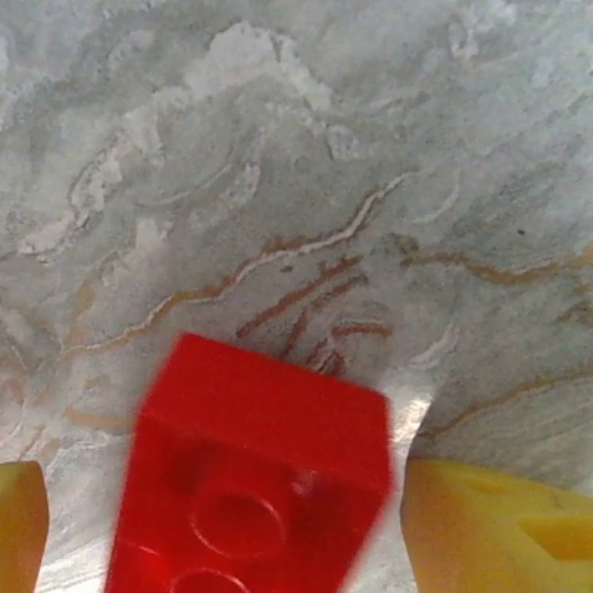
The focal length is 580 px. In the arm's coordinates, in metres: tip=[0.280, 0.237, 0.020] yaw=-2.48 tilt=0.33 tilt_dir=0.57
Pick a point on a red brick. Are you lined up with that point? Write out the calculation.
Red brick: pixel (247, 492)
Where the gripper would land: (226, 487)
Error right in the image ≈ 0.009 m
Error up in the image ≈ 0.018 m
Image right, in the arm's axes = (cos(yaw), sin(yaw)) = (cos(-2.48), sin(-2.48)) = (-0.789, -0.614)
Image up, in the arm's axes = (-sin(yaw), cos(yaw)) = (0.614, -0.789)
Move = error right × image right + error up × image up = 0.009 × (-0.789, -0.614) + 0.018 × (0.614, -0.789) = (0.004, -0.020) m
New position = tip + move = (0.280, 0.237) + (0.004, -0.020) = (0.284, 0.217) m
Length of the move = √(0.004² + (-0.020)²) = 0.02040 m
Lined up (within 0.02 m)? 0.02040 ≥ 0.02, so no
